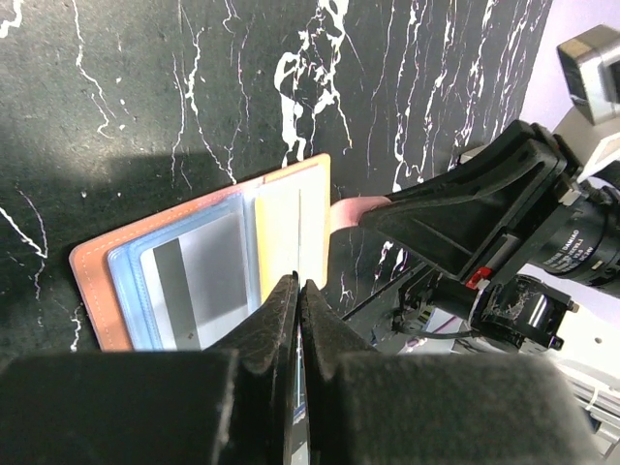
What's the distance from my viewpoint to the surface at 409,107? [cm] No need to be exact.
31 centimeters

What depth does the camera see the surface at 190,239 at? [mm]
176 millimeters

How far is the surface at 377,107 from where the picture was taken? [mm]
274 millimeters

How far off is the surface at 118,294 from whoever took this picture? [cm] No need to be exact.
16 centimeters

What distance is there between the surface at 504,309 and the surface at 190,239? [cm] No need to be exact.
38 centimeters

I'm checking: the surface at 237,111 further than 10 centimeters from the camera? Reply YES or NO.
YES

